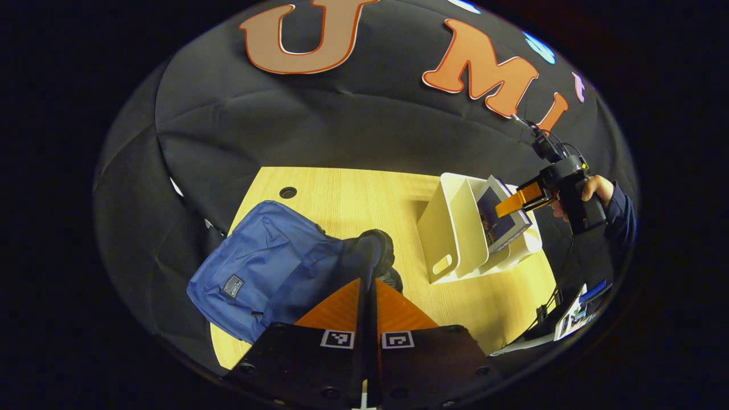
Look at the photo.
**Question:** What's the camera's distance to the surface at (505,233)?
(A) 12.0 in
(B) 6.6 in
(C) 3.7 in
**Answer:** (A)

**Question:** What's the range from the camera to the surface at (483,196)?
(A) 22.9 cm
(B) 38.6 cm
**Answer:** (B)

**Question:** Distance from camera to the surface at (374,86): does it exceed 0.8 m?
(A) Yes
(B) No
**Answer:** (B)

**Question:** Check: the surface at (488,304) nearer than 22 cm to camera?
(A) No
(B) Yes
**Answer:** (A)

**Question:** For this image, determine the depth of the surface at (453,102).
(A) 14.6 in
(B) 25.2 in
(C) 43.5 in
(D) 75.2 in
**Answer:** (A)

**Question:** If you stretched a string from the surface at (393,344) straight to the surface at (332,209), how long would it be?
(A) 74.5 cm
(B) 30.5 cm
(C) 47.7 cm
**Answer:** (C)

